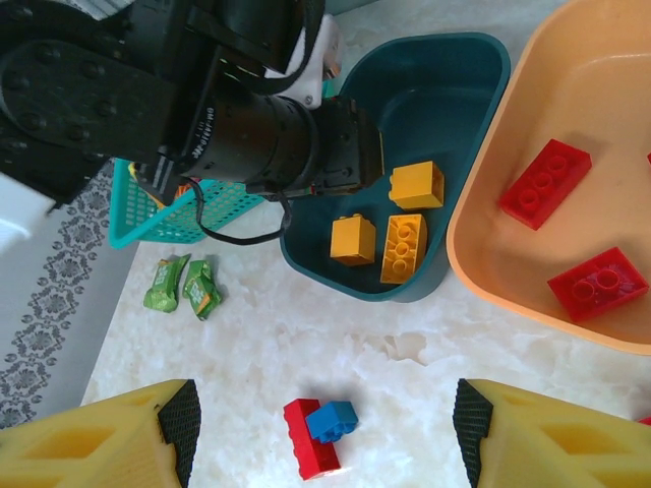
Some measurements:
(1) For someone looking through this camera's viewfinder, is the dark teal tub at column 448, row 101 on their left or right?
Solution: Right.
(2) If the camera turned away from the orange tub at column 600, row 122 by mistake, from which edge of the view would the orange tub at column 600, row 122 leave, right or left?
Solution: Right.
